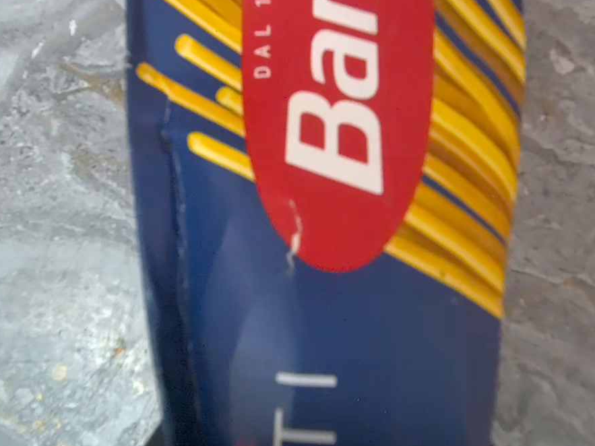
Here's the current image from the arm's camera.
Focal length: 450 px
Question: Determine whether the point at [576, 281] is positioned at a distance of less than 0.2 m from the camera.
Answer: Yes

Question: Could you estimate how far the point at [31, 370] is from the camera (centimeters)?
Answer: It's about 13.7 cm away.

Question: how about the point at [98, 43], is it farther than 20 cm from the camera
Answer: No

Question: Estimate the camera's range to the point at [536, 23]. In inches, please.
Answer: About 4.5 in from the camera.

